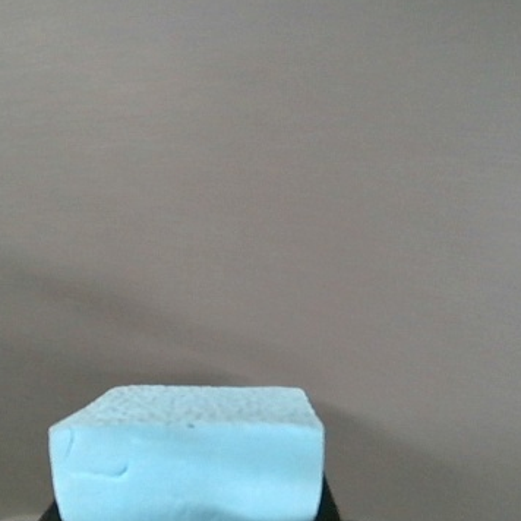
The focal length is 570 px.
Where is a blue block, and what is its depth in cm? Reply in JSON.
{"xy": [188, 485], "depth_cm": 12.0}
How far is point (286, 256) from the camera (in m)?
0.208
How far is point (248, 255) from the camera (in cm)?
20.9
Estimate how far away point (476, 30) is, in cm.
19.9
